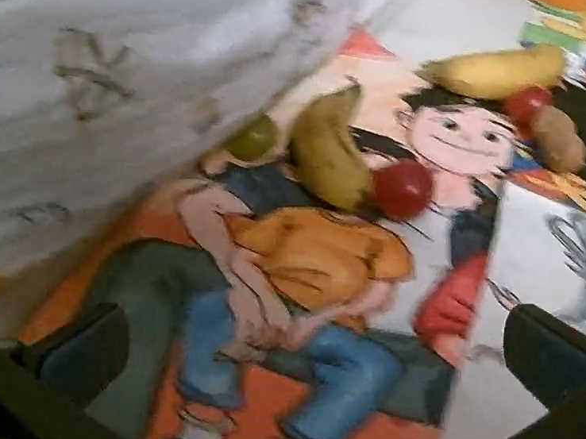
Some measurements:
1. What's the depth to the banana seen at <484, 76> (meters)?
0.399
2. Ignore everything else; how wide is the banana seen at <484, 76> (meters)?
0.035
